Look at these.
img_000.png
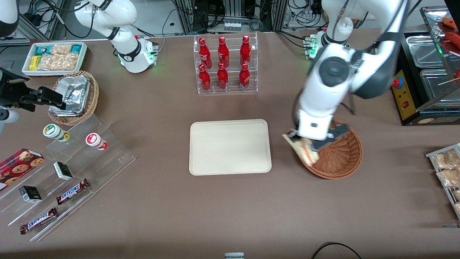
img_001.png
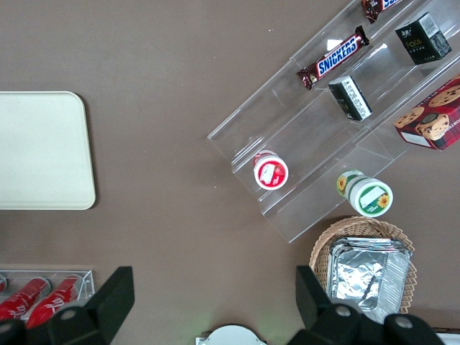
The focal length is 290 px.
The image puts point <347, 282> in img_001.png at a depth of 600 mm.
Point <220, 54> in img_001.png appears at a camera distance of 562 mm.
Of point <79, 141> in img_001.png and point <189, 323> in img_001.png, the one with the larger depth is point <189, 323> in img_001.png.
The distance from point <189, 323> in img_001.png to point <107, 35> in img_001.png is 684 mm.
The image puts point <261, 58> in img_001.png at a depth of 563 mm.
